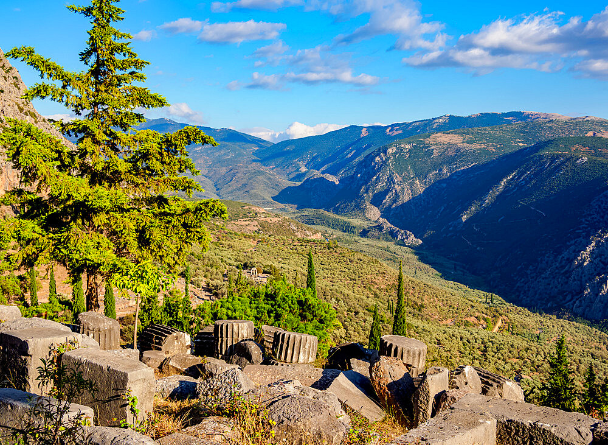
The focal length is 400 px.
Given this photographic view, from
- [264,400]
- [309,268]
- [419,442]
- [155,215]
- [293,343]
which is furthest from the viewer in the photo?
[309,268]

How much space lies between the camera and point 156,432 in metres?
5.36

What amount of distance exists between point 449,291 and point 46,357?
76961 mm

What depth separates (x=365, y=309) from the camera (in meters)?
42.4

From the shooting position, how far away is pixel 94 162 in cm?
1192

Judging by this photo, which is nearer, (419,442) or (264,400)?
(419,442)

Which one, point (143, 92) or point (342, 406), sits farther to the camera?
point (143, 92)

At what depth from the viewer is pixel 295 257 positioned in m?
57.5

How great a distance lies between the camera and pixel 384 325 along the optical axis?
37312mm

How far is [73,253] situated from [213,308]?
6.84 metres

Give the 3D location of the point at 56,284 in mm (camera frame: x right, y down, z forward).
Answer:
(-18368, 4609, 29594)

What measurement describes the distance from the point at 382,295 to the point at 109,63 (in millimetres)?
45077

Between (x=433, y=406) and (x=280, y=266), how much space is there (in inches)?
1583

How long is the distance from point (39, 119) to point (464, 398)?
6331cm

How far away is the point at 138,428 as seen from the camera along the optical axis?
518cm

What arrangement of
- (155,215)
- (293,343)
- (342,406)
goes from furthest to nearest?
(155,215) > (293,343) > (342,406)

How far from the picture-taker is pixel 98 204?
34.8ft

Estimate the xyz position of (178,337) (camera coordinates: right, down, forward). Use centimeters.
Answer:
(-361, 331, 1146)

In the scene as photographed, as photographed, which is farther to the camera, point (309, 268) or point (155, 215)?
point (309, 268)

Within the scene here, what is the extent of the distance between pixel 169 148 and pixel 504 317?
65.4 meters

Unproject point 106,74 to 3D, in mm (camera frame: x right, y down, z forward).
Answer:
(-6298, -4702, 12672)

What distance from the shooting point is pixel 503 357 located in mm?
41312

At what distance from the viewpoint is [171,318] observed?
16.5m
